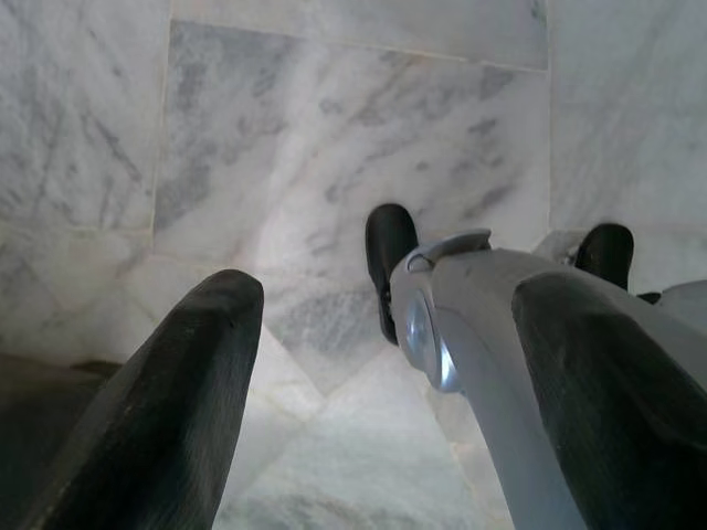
(1) How far are the spot at (x=287, y=233) and the spot at (x=319, y=198) from each other? Report lengths in mm.
Solution: Around 65 millimeters.
(2) Report the depth value at the spot at (x=366, y=95). Report lengths in mm.
Solution: Around 585 millimeters.
(3) how far is it the spot at (x=366, y=95) to the spot at (x=309, y=219)
Report lengths in mm.
Solution: Around 178 millimeters.
(4) What's the z-distance of the spot at (x=287, y=233) from the camera? Report lengths in mm.
Solution: Around 612 millimeters.
(5) Camera distance of the spot at (x=198, y=139)? Report lengths in mm.
Solution: Around 597 millimeters.
(6) Determine whether the spot at (x=319, y=198) is located at a distance greater than 1000 millimeters from the camera.
Solution: No.
(7) Could you work out the distance between the spot at (x=198, y=139) and the spot at (x=76, y=101)? Report lengths in mm.
Solution: Around 171 millimeters.
